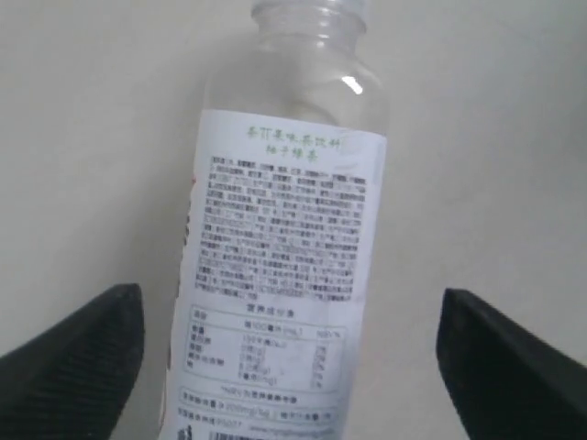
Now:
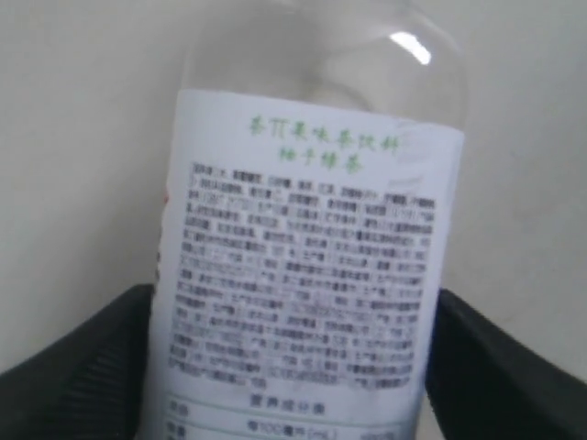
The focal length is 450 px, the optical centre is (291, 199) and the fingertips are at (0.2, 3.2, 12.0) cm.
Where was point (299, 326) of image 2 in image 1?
[279, 259]
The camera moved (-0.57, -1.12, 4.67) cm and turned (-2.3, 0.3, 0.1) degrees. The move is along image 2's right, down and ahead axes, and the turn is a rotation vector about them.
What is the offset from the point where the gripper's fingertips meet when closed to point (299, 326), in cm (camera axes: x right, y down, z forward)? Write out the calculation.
Match in image 1: (279, 259)
Lens distortion: small
Without the rotation = (279, 259) rotated by (2.3, -0.3, -0.1) degrees = (277, 241)
Disparity in y = 241 - 326 = -85 px
Pixels from centre = 241 - 199 = 42 px
Depth = (focal length * move down - pixels from centre * move ahead) / disparity = (450 * (-1.12) - 42 * 4.67) / (-85) = (-504 - 196.14) / (-85) = -700.14 / (-85) = 8.2 cm
Right of the camera = (x - centre x) * depth / focal length = (299 - 291) * 8.2 / 450 = 0.1 cm
Down from the camera = (y - centre y) * depth / focal length = (326 - 199) * 8.2 / 450 = 2.3 cm
From the fingertips = (right, down, depth) - fingertips = (0.1, 2.3, 8.2) - (0.2, 3.2, 12.0) = (-0.1, -0.9, -3.8) cm
Between the fingers? no
